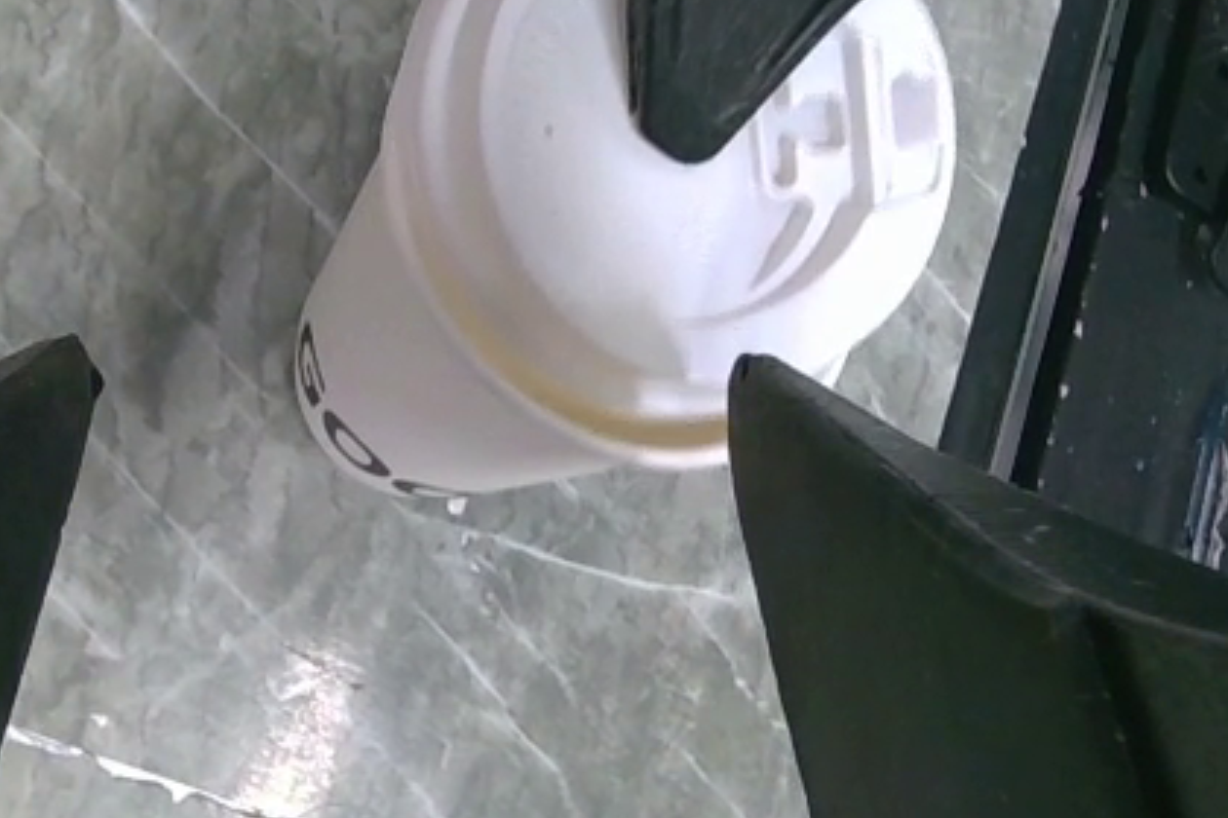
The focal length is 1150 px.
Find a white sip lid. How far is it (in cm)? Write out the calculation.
Location: (571, 220)
Opposite edges: (405, 60), (919, 271)
Size in the image = sqrt((919 - 405)**2 + (271 - 60)**2) = 556 px
True size ~ 8.2 cm
Depth = focal length * true size / size in the image = 1150 * 8.2 / 556 = 17.0 cm
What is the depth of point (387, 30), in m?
0.299
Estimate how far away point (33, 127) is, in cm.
26.8
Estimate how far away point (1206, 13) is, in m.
0.384
